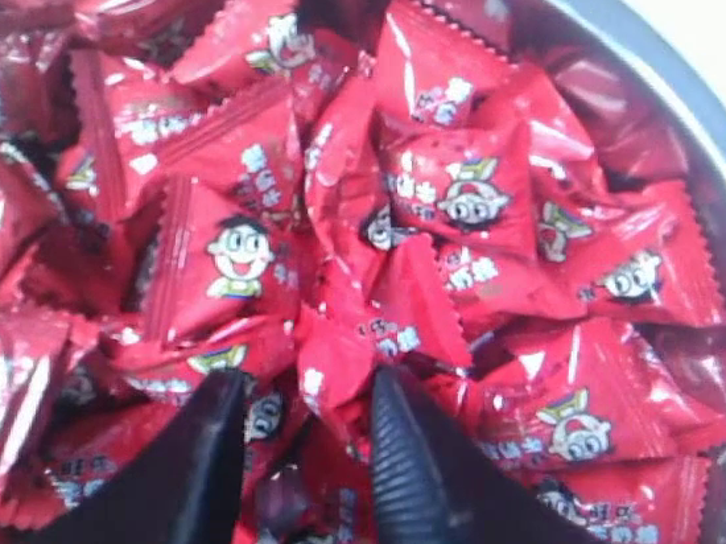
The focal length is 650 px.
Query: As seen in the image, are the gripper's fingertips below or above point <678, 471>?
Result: above
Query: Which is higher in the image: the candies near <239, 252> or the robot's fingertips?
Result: the candies near <239, 252>
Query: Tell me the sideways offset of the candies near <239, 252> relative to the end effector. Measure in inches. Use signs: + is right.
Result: -0.5
